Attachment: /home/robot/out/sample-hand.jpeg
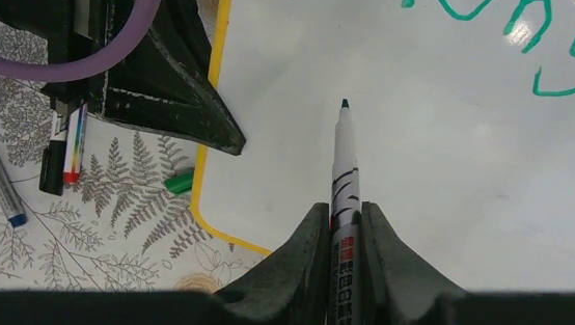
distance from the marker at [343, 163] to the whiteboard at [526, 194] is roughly 5.9 inches
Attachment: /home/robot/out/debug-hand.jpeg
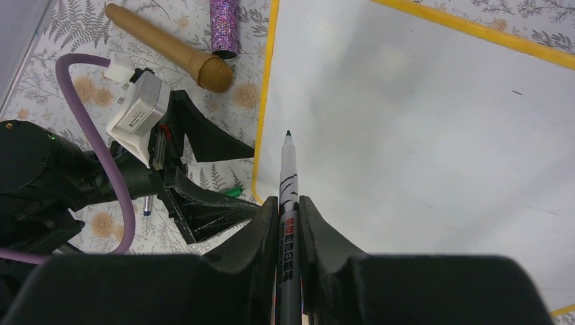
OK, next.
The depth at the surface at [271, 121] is 11.3 inches.
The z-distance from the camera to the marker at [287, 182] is 5.7 inches.
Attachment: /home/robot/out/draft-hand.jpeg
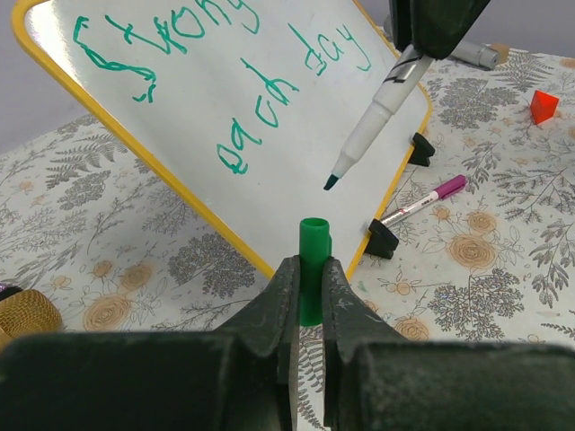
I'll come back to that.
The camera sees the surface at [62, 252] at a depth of 15.9 inches.
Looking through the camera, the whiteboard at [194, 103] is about 10.9 inches away.
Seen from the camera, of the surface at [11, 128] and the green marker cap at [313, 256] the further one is the surface at [11, 128].
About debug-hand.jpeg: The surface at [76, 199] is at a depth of 10.4 inches.
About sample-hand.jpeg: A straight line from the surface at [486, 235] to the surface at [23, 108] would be 13.8 inches long.
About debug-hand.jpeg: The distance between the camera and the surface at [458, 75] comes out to 7.5 inches.
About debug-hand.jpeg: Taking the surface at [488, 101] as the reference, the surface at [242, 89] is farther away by 9.3 inches.
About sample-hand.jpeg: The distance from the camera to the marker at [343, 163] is 6.2 inches.
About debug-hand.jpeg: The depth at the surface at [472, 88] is 7.5 inches.
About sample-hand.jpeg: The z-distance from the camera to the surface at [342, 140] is 6.5 inches.
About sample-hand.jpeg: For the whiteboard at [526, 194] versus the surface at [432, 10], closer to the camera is the surface at [432, 10].
